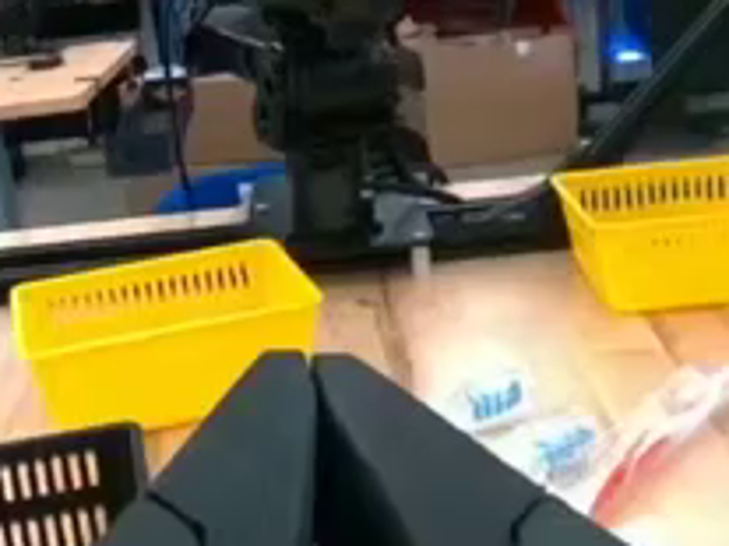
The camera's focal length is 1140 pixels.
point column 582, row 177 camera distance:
74 cm.
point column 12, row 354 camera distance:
67 cm.
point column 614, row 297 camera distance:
66 cm.
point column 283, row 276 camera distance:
63 cm.
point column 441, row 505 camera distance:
8 cm.
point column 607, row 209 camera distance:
74 cm.
